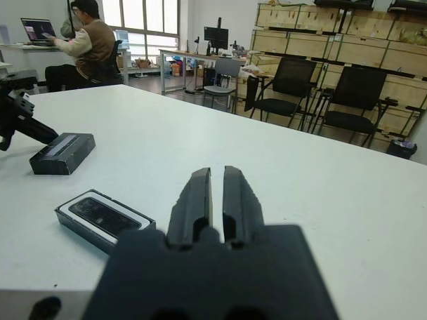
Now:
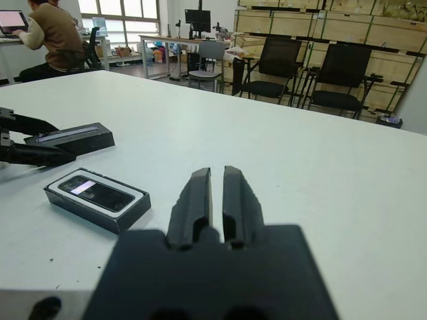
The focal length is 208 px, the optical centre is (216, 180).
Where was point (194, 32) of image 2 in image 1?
[212, 49]
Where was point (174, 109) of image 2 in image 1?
[186, 129]
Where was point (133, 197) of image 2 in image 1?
[139, 224]
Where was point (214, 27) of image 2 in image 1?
[231, 45]
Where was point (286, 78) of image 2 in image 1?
[299, 98]
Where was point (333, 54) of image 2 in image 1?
[347, 76]
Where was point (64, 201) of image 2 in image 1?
[73, 224]
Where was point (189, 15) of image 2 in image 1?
[208, 33]
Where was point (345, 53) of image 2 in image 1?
[359, 76]
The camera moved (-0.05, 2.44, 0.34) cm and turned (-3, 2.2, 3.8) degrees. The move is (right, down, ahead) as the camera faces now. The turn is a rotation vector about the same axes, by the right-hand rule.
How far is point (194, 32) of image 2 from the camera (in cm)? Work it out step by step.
Match in image 1: (212, 49)
Lens distortion: small
Corrected for the turn = (212, 49) rotated by (3, -2.2, -3.8) degrees = (194, 34)
Shift in y = 34 - 32 = 2 px, too small to triangulate
Depth by eye ≈ 343.2 cm
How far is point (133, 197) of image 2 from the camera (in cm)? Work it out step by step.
Match in image 1: (139, 224)
Lens distortion: small
Corrected for the turn = (139, 224) rotated by (3, -2.2, -3.8) degrees = (133, 219)
Shift in y = 219 - 197 = 22 px
Pixels from centre = 219 - 180 = 39 px
Depth = (focal length · move down - pixels from centre · move ahead) / shift = (208 · 2.44 - 39 · 0.34) / 22 = (507.52 - 13.26) / 22 = 494.26 / 22 = 22.5 cm
